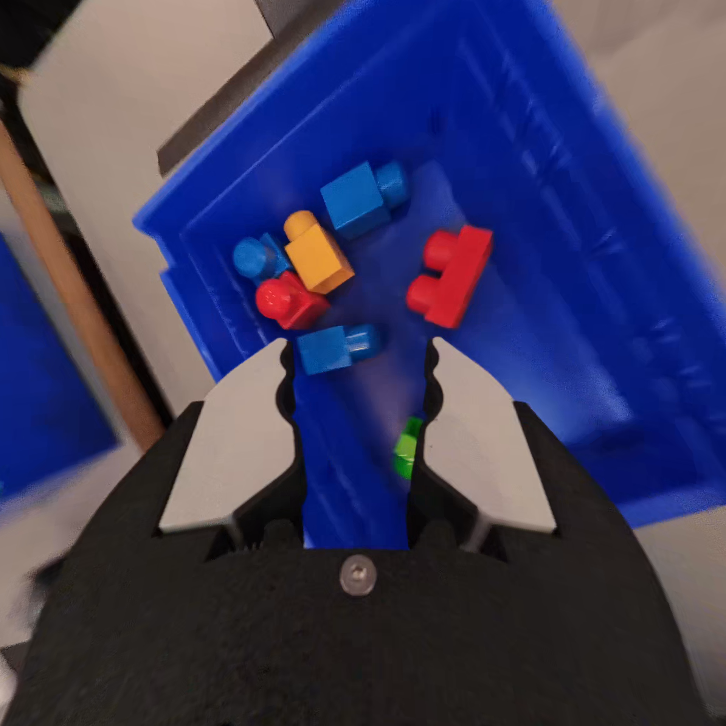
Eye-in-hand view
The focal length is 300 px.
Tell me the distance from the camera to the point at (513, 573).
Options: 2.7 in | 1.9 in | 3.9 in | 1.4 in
1.9 in
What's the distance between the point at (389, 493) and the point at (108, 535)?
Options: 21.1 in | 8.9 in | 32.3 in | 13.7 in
8.9 in
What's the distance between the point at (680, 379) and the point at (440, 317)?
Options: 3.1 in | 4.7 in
4.7 in
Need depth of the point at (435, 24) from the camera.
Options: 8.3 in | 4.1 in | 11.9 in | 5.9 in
5.9 in
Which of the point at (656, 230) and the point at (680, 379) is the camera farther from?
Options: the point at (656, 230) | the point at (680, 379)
the point at (680, 379)
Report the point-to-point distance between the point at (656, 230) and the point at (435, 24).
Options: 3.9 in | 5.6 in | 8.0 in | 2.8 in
5.6 in
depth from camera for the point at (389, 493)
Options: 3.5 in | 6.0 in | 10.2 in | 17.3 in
10.2 in
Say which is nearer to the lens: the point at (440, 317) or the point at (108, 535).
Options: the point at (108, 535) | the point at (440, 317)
the point at (108, 535)
